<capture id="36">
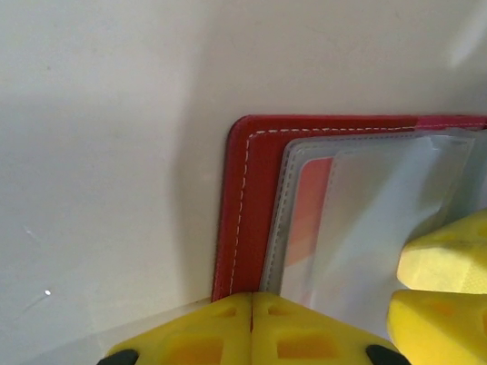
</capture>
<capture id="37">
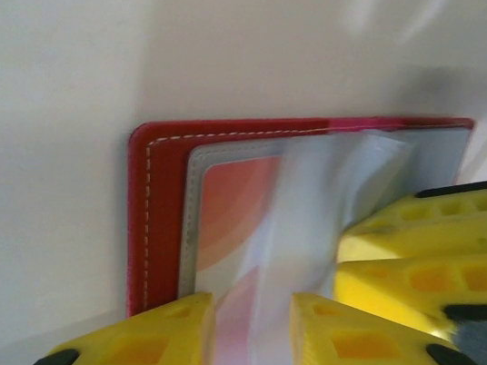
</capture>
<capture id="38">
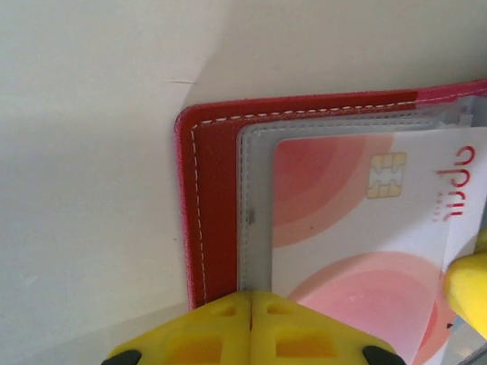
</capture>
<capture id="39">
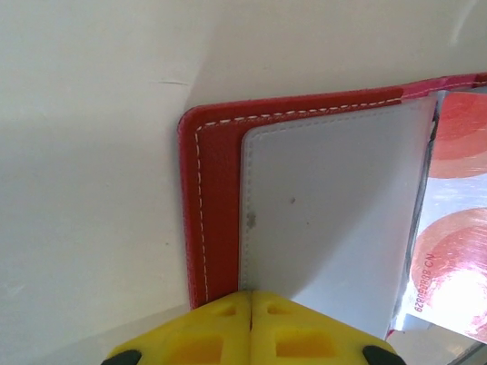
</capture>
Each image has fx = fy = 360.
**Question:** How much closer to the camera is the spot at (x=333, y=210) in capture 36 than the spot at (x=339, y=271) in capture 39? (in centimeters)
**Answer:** 2.0 cm.

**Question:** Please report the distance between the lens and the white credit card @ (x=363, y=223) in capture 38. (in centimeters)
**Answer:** Approx. 9.4 cm.

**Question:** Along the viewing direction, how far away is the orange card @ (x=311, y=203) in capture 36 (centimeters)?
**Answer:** Approx. 8.7 cm.

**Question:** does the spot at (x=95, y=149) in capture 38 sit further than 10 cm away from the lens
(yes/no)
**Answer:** No.

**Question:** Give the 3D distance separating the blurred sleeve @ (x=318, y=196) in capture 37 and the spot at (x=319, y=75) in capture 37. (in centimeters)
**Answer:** Approx. 3.8 cm.

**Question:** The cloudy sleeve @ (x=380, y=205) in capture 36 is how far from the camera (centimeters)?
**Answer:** Approx. 10.3 cm.

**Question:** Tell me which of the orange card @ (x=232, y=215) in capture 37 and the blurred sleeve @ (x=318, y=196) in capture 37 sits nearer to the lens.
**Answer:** The orange card.

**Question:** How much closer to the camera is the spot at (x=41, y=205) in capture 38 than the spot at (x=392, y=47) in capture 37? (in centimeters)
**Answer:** 4.9 cm.

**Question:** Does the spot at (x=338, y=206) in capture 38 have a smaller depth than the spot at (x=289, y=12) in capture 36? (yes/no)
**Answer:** No.

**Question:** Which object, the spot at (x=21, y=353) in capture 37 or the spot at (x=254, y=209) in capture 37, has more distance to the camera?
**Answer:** The spot at (x=254, y=209) in capture 37.

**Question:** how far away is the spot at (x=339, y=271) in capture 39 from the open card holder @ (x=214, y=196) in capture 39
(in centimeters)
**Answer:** Approx. 5.7 cm.

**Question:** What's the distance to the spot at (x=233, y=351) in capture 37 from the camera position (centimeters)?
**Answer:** Approx. 11.9 cm.

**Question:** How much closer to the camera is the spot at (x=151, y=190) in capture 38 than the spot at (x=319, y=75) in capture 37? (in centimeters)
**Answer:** 2.5 cm.

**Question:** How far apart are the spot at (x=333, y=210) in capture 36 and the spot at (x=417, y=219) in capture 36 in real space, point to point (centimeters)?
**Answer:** Approx. 4.3 cm.

